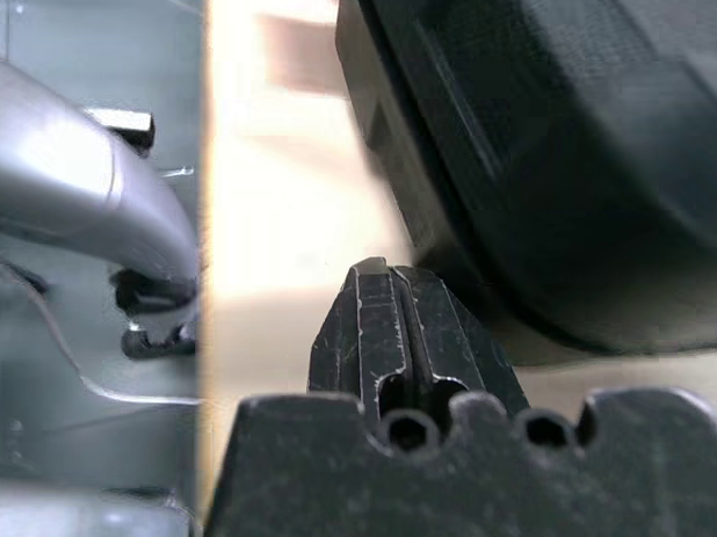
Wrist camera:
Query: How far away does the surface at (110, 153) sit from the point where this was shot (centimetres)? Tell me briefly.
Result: Seen from the camera, the surface at (110, 153) lies at a depth of 33 centimetres.
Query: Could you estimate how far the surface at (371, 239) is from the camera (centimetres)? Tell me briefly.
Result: In camera coordinates, the surface at (371, 239) has a depth of 13 centimetres.
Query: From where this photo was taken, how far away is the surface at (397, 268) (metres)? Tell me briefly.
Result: The camera sees the surface at (397, 268) at a depth of 0.08 metres.
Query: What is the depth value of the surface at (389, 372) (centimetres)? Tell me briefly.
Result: From where the picture was taken, the surface at (389, 372) is about 6 centimetres away.
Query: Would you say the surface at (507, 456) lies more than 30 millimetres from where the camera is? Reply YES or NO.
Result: YES
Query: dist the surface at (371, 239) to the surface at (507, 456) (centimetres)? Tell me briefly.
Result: The distance from the surface at (371, 239) to the surface at (507, 456) is 9 centimetres.
